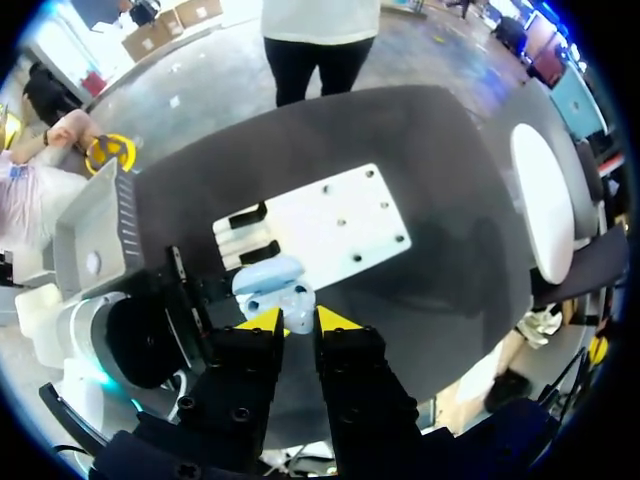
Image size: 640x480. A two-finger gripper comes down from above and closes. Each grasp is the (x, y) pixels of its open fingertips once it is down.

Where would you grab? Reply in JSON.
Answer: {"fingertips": [[245, 207], [257, 231]]}

